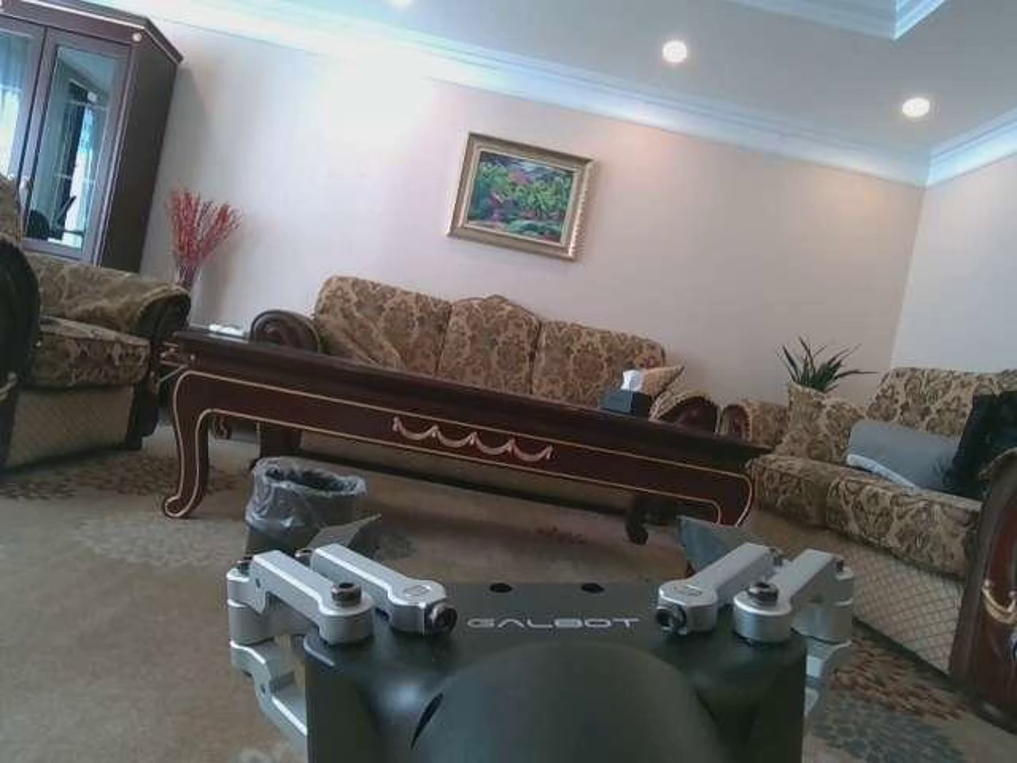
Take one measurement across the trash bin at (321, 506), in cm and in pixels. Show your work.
Actual span ≈ 23.3 cm
Opposite edges: (247, 506), (363, 506)
Span in the image = 363 − 247 = 116 px
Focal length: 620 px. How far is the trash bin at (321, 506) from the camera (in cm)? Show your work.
Depth = focal length × actual span ÷ span in the image = 620 × 23.3 ÷ 116 = 124.5 cm
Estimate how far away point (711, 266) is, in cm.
394.9
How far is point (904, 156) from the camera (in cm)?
401.9
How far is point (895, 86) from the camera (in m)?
3.37
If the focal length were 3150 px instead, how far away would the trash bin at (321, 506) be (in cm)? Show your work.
Depth = focal length × actual span ÷ span in the image = 3150 × 23.3 ÷ 116 = 632.7 cm
